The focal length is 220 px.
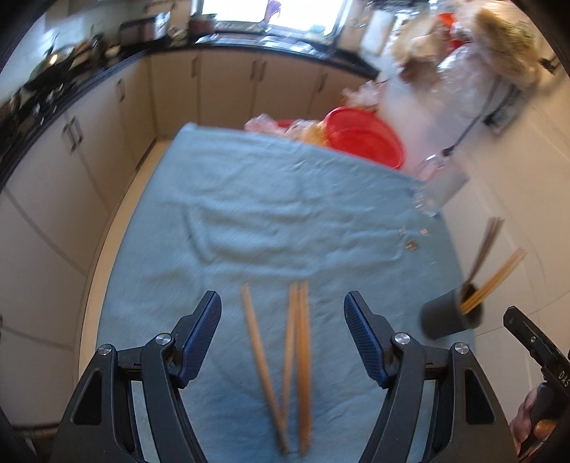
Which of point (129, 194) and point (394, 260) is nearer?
point (394, 260)

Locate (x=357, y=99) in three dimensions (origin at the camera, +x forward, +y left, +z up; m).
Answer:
(0.965, -0.400, 0.748)

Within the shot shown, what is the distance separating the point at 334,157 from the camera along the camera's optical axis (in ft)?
1.591

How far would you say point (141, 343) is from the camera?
0.210m

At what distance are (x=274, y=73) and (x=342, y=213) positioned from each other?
1.140 m

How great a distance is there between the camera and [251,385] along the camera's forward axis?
220 mm

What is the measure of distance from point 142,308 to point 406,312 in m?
0.407

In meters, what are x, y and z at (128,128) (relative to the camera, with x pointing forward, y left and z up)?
(0.941, 0.921, 0.650)

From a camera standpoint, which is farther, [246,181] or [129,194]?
[129,194]

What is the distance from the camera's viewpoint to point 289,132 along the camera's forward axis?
782 mm

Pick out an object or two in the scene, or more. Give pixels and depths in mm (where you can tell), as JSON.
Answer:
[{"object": "loose chopsticks", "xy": [304, 371], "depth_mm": 240}, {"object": "red basin", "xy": [363, 139], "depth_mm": 838}, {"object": "tabletop", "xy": [249, 228], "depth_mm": 335}, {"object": "glass mug", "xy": [438, 189]}]

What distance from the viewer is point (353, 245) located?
1.193 feet

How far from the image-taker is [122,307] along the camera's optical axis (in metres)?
0.224

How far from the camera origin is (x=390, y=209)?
0.440m

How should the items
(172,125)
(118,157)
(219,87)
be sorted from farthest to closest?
(172,125)
(219,87)
(118,157)

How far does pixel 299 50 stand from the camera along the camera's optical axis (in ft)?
3.098

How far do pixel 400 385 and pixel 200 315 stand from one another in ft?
0.285

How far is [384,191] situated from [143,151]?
1.523 meters
